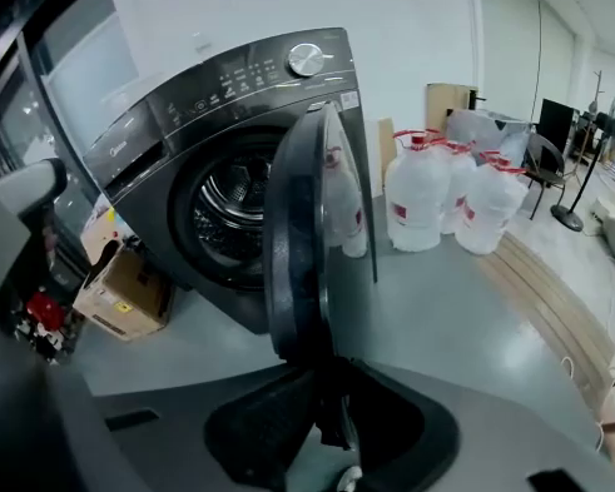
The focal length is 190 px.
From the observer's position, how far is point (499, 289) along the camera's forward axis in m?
0.617

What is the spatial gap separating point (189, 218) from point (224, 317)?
702 mm

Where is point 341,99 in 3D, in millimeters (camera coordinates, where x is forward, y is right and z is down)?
(348, 59, -311)

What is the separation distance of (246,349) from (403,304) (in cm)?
73.3

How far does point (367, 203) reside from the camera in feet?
1.780

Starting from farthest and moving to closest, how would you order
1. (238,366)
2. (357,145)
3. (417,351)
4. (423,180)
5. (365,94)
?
(365,94) → (238,366) → (423,180) → (417,351) → (357,145)

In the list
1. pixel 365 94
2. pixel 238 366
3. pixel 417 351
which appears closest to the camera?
pixel 417 351

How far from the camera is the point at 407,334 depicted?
600 millimetres

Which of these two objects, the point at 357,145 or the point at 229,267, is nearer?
the point at 357,145

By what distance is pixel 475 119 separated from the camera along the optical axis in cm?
92.4

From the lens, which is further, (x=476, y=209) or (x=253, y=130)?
(x=476, y=209)

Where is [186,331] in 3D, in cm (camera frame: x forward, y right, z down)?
(95.8, -71.8, 46.4)

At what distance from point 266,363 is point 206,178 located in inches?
28.10

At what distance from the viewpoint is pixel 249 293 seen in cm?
62.2

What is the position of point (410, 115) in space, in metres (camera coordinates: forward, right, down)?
(1.168, 0.726, -1.017)

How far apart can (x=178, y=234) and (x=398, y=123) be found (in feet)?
4.993

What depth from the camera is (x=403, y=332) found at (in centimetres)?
61.1

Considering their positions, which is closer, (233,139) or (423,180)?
(233,139)

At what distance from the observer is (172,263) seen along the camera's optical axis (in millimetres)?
488

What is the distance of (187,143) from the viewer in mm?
327

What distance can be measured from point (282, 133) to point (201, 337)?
1.027 m

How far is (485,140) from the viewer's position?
0.902 metres

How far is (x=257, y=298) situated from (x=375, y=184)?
3.661ft
